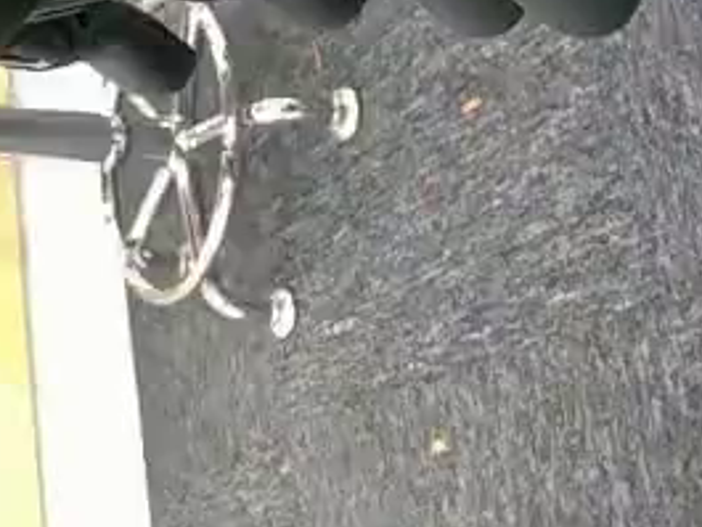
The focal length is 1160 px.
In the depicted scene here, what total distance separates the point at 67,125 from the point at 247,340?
0.771ft

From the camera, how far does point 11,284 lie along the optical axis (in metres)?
1.043

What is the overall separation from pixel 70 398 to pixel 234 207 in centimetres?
25.0

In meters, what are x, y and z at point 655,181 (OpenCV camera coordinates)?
(0.156, -0.042, 0.600)

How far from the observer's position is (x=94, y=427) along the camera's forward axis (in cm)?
104.2

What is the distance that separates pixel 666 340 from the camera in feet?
1.919

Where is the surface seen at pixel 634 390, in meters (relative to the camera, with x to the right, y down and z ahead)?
(0.146, 0.066, 0.599)

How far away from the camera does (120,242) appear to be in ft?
3.564

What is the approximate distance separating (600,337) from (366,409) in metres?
0.208

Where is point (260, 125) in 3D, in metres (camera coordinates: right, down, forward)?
(-0.072, -0.109, 0.917)

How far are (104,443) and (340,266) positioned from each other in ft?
1.155

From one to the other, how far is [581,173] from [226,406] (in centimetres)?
40.2

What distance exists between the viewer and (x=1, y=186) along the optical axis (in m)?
1.064

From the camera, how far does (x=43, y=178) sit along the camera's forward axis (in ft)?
3.541

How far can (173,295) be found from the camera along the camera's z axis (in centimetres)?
102.0

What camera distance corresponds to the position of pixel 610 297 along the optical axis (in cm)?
61.7

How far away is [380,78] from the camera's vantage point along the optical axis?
2.619ft

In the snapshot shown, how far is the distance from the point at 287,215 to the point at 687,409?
39.0 cm
